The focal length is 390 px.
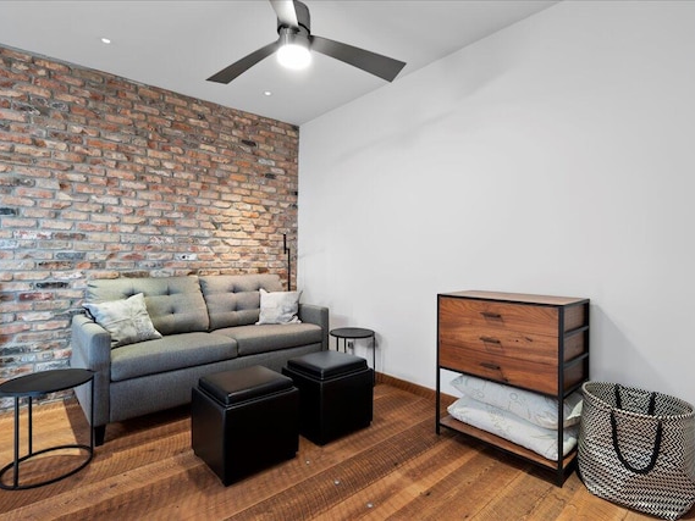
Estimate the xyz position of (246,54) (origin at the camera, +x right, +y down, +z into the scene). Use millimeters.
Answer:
(-768, -1558, 2889)

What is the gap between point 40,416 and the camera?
2.69m

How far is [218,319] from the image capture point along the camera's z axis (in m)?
3.43

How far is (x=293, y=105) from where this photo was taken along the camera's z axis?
3.87 m

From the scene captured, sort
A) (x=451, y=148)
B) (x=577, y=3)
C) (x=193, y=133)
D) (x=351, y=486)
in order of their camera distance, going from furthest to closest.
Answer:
(x=193, y=133) → (x=451, y=148) → (x=577, y=3) → (x=351, y=486)

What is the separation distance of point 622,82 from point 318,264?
2930 millimetres

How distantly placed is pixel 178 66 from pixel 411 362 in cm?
306

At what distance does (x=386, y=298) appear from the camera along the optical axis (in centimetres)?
347

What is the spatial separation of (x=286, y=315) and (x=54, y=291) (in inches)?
72.4

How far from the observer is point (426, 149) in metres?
3.14

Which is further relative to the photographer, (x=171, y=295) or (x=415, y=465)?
(x=171, y=295)

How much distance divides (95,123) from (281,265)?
7.14 feet

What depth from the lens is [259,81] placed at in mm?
3309

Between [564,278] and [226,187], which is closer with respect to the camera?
[564,278]

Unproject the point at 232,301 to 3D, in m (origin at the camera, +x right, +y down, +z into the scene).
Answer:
(-1.08, 0.39, 3.58)

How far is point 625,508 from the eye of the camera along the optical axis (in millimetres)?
1845

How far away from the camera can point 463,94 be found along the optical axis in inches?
114

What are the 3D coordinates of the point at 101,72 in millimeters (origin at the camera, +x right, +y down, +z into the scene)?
(-2025, -1550, 3113)

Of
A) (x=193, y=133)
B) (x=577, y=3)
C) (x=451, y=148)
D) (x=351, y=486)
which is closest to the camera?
(x=351, y=486)

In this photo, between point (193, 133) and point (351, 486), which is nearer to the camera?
point (351, 486)

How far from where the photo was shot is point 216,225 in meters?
3.82

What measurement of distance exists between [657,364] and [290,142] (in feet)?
12.4

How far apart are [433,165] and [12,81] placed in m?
3.19
